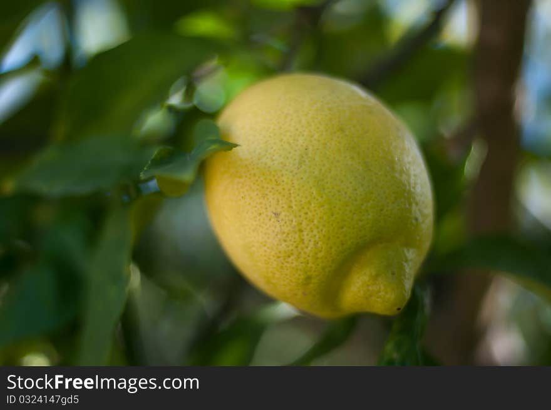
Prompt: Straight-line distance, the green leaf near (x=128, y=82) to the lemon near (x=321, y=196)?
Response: 110 mm

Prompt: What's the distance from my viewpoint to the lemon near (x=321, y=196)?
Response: 253 mm

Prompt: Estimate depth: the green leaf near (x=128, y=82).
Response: 325 mm

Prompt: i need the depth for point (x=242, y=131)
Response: 272 mm

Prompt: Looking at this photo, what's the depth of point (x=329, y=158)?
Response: 256 mm

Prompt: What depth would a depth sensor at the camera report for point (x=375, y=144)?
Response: 261 mm

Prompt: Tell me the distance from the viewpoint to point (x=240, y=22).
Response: 413 mm

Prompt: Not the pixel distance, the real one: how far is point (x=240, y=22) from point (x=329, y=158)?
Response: 176 mm

